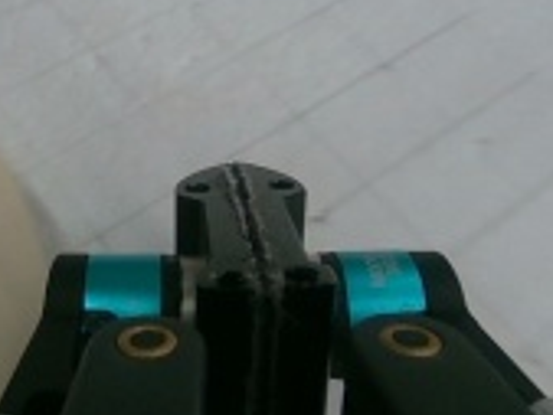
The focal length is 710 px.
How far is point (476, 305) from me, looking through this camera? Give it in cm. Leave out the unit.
12.9
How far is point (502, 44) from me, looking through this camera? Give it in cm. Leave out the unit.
16.2
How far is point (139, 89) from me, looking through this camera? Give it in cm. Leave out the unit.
14.3
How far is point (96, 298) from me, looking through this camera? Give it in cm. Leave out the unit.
7.3
